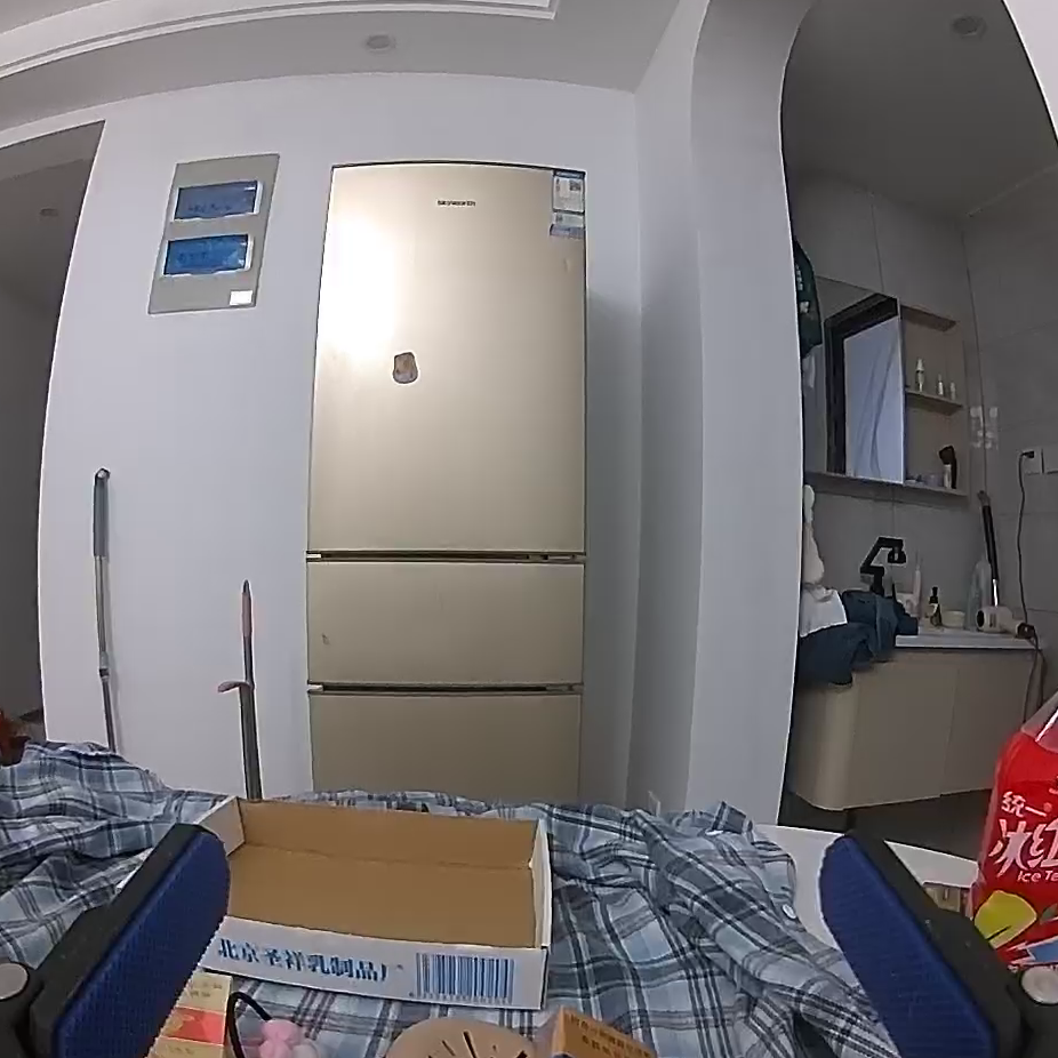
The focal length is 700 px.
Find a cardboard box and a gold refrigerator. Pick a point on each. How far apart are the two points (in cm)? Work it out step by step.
Cardboard box: at (392, 904), depth ≈ 43.6 cm
Gold refrigerator: at (449, 373), depth ≈ 125.9 cm
Offset in the image plane ≈ 66.4 cm
Depth offset = 125.9 - 43.6 = 82.3 cm
Straight-line distance = sqrt(offset in the image plane^2 + depth offset^2) = sqrt(66.4^2 + 82.3^2) = 105.7 cm
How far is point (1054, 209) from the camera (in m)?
1.399
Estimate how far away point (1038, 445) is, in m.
1.674
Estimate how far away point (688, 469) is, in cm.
149.9
